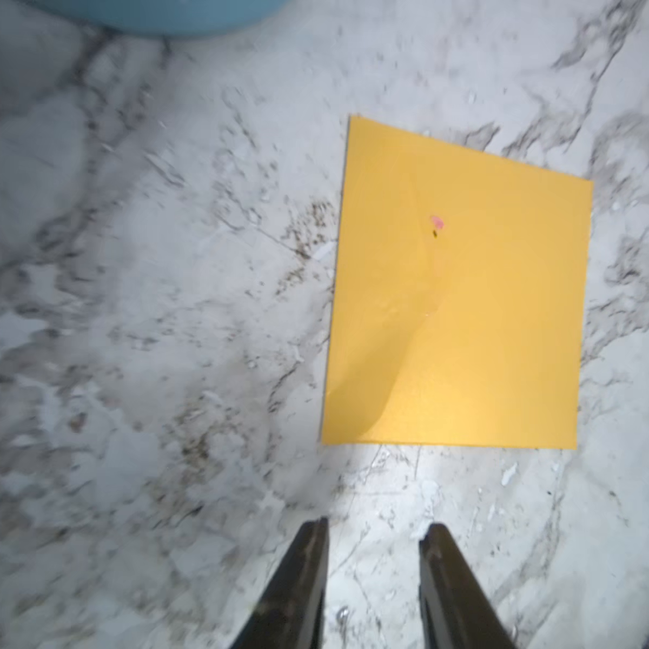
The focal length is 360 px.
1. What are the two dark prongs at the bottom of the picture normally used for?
They look like gripper fingers, which are used for grasping and picking things up.
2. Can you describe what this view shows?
A flat, yellow, roughly square item that looks like paper or an envelope lies on a white and grey marble-patterned surface. Two dark gripper fingers reach in from the bottom edge. Part of a blue object with a curved edge shows at the top left.
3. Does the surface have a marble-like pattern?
Yes, with grey veining on white.
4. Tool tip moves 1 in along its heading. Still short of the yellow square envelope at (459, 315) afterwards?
yes
